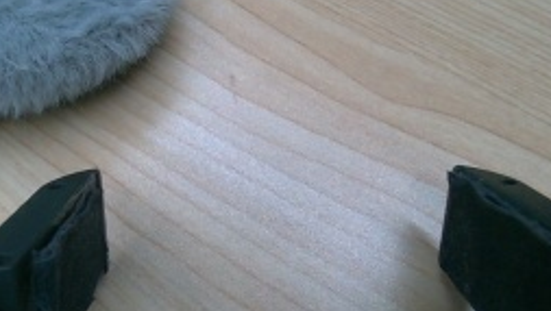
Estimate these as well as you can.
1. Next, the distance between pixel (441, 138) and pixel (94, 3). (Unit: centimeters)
Around 9.2 centimeters.
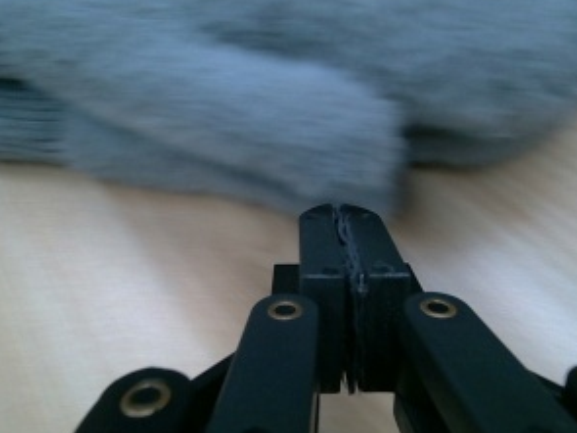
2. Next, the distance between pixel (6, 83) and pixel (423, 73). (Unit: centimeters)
Around 15.4 centimeters.
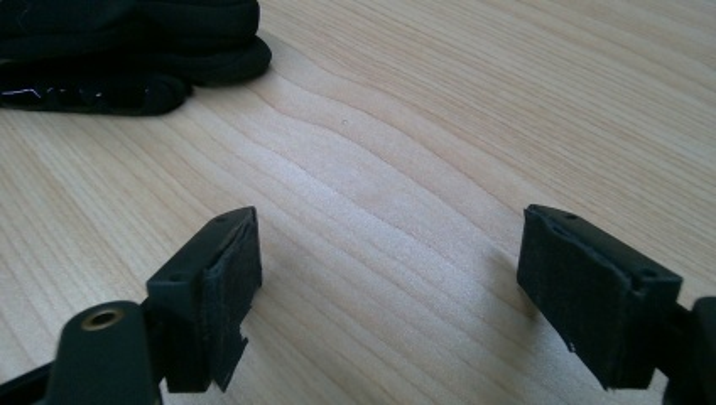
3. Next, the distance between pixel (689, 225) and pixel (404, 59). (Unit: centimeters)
Around 11.2 centimeters.
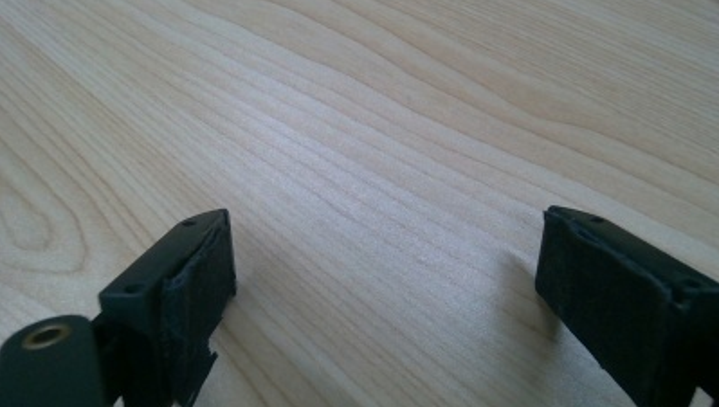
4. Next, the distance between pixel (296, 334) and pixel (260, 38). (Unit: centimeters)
Around 11.0 centimeters.
